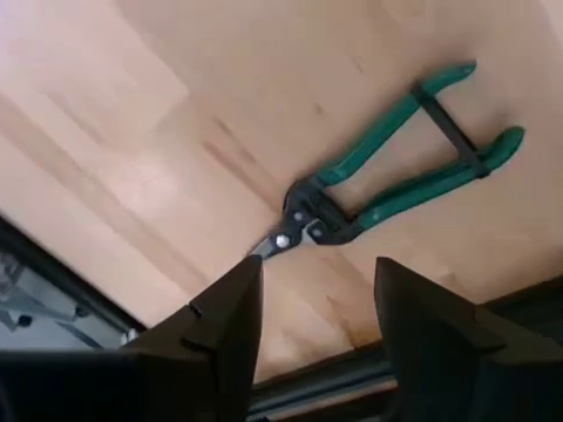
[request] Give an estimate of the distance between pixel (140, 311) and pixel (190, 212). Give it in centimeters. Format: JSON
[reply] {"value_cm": 12.0}
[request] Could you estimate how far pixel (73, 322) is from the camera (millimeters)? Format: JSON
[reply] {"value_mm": 328}
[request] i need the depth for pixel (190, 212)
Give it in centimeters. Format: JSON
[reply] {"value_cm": 24.1}
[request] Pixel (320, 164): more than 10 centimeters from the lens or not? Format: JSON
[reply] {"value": true}
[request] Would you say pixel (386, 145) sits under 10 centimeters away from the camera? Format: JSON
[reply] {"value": false}
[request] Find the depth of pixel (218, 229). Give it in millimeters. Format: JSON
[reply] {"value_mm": 244}
